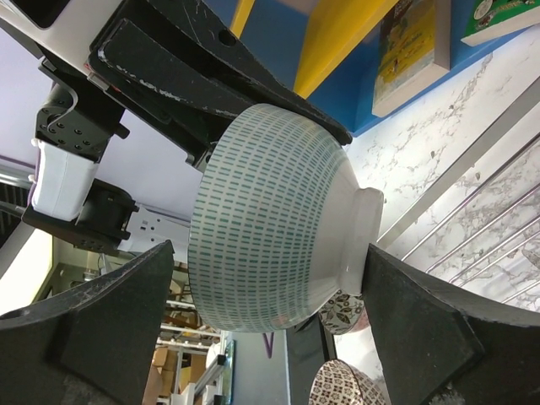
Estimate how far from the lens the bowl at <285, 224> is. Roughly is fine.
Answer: 12cm
